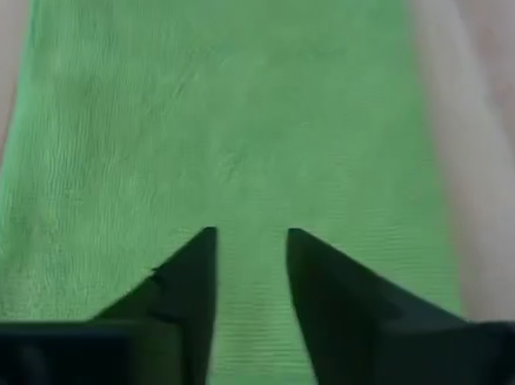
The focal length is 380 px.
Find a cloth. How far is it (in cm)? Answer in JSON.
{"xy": [219, 110], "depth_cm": 18.3}
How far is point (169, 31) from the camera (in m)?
0.198
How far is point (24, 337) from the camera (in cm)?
3.5
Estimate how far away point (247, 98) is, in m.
0.186
